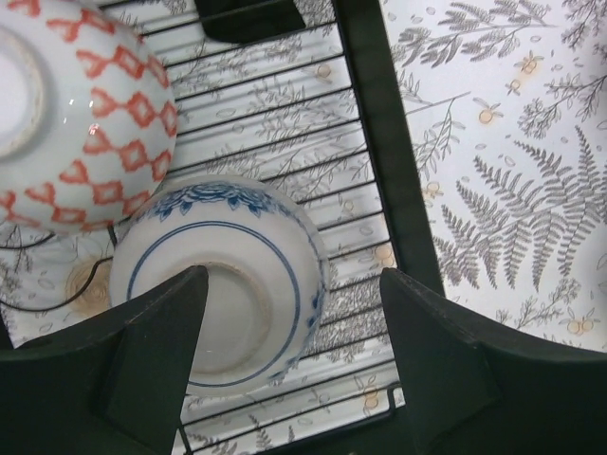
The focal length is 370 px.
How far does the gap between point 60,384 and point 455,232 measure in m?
0.231

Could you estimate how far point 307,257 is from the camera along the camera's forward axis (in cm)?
15.5

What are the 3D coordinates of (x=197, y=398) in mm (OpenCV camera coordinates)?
(-63, 108, 238)

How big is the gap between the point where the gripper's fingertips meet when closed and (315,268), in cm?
1.3

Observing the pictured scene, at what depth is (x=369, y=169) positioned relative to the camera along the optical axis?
0.758ft

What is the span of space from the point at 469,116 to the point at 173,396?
0.742 ft

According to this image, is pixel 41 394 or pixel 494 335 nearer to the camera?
pixel 41 394

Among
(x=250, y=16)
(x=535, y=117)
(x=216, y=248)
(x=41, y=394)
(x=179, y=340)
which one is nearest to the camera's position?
(x=41, y=394)

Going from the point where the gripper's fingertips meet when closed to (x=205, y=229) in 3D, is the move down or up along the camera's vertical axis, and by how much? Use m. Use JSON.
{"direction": "up", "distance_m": 0.018}

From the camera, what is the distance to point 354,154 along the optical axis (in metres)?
0.228

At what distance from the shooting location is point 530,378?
54 mm

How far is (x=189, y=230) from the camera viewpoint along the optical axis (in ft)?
0.473

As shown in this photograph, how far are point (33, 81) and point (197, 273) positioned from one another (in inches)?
3.61

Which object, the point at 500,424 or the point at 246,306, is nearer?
the point at 500,424

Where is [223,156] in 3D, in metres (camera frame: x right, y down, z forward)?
(-0.044, -0.044, 0.223)

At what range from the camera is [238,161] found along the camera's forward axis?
0.224 m

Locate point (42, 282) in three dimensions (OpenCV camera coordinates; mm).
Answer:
(-153, 31, 222)

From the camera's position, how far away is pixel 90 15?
0.155 meters

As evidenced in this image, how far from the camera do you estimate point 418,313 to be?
103mm

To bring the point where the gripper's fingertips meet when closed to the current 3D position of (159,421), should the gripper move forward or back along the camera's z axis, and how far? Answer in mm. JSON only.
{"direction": "back", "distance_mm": 47}

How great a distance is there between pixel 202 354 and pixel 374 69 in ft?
0.511

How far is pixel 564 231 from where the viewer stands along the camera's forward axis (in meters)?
0.247

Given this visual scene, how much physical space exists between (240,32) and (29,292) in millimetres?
199

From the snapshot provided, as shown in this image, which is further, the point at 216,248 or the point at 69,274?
the point at 69,274

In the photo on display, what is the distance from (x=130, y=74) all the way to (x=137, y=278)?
0.286 feet

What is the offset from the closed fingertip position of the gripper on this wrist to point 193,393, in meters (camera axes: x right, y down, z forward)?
(-0.043, 0.053, 0.011)

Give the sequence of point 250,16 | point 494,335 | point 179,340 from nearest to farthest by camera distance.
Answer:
point 494,335 → point 179,340 → point 250,16
